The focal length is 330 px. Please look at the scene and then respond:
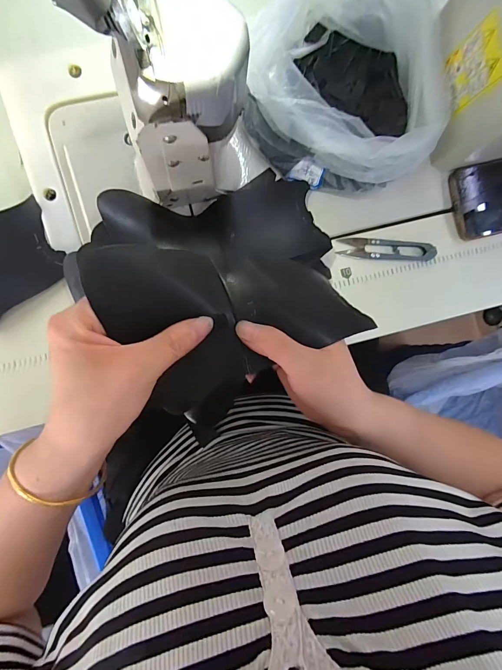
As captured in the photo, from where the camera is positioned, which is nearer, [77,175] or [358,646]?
[358,646]

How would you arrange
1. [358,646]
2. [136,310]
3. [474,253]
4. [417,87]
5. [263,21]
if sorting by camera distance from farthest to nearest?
[474,253]
[417,87]
[263,21]
[136,310]
[358,646]

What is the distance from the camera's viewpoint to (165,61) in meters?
0.163

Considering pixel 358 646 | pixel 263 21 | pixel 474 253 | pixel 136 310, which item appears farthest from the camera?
pixel 474 253

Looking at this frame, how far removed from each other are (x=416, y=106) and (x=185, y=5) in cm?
24.8

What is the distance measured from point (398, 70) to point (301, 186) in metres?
0.139

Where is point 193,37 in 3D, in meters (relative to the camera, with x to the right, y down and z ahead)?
(-0.028, -0.146, 0.163)

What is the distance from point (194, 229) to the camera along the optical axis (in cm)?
29.9

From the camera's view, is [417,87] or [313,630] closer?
[313,630]

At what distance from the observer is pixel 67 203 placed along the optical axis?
0.329 m

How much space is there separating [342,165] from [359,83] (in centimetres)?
9.4

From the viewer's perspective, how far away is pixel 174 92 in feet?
0.550

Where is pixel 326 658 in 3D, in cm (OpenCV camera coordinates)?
(3.3, 14.0, 14.5)

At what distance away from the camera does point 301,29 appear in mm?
303

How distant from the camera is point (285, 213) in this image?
323mm

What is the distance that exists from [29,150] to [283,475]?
37.3cm

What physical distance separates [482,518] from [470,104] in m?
0.330

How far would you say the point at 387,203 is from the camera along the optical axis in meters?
0.367

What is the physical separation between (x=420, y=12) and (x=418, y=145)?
0.103 meters

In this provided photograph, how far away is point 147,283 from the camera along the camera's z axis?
23.0 cm

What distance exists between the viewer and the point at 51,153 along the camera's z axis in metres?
0.321

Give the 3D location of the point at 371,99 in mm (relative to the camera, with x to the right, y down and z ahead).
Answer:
(120, -234, 332)
